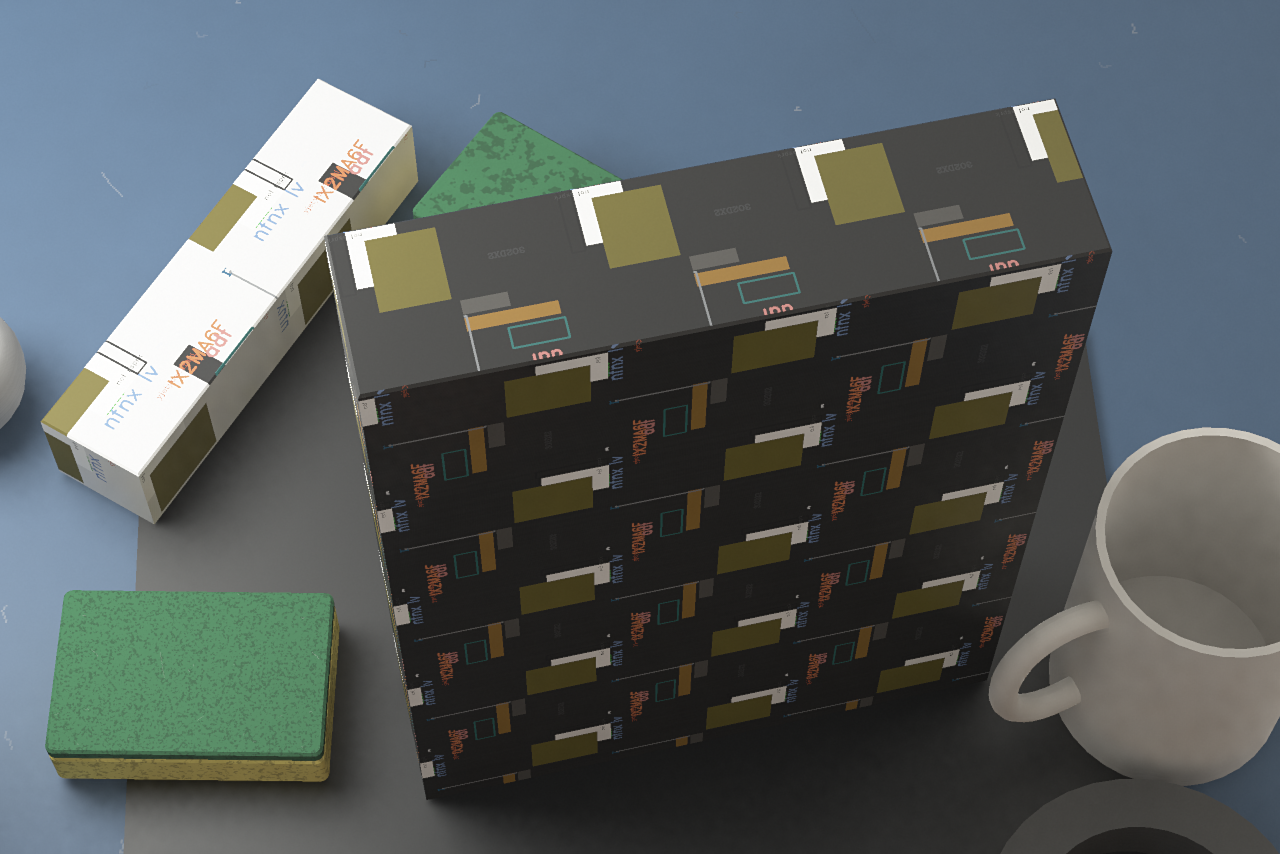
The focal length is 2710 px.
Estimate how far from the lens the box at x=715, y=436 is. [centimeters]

about 77.4 cm

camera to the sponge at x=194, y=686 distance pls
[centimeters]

about 95.5 cm

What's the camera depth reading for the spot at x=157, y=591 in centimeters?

about 97.3 cm

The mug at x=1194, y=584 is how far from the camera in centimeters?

about 100.1 cm

